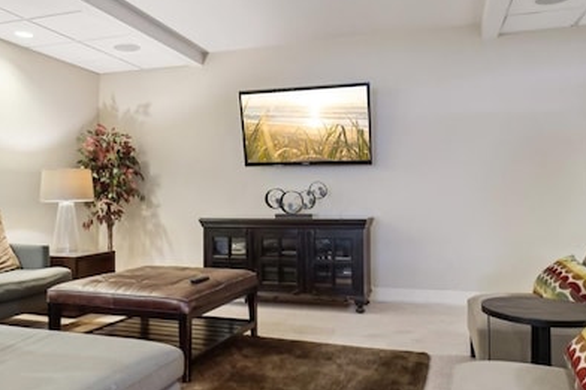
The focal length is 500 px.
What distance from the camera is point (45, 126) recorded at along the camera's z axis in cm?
507

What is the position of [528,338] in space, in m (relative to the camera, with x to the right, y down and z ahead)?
(1.16, 0.71, 2.50)

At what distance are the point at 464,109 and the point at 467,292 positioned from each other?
169cm

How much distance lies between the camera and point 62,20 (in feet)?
13.2

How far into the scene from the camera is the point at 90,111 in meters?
5.75

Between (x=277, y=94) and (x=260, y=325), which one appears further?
(x=277, y=94)

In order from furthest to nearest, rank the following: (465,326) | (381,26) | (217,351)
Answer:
(381,26)
(465,326)
(217,351)

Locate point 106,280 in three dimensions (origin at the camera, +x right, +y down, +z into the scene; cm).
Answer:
(-117, 54, 315)

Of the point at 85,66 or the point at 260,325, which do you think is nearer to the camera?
the point at 260,325

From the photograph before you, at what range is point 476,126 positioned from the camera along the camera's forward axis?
4.65m

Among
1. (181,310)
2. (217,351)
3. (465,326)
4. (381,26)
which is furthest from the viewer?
(381,26)

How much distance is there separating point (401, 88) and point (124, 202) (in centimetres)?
323

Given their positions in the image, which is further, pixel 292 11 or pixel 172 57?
pixel 172 57

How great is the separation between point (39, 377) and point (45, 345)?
1.11ft

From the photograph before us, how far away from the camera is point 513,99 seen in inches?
179

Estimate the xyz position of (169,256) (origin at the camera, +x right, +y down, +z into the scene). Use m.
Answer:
(-1.39, 0.69, 5.64)

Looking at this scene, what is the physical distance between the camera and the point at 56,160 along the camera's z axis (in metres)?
5.19

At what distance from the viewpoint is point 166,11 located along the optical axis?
13.9 feet

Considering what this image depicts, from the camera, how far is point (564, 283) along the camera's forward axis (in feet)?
8.74

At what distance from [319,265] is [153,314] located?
204 centimetres

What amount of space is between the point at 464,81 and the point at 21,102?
421 cm

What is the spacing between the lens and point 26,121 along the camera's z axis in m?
4.83

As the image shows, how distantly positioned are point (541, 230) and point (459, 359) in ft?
6.44
